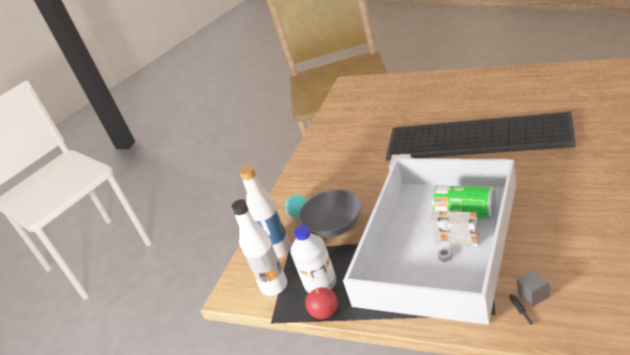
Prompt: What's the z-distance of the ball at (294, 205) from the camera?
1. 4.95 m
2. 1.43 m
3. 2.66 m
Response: 2.

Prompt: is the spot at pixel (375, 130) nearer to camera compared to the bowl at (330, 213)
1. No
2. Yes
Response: 1.

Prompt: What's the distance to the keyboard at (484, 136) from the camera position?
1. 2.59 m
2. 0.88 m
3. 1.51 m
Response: 3.

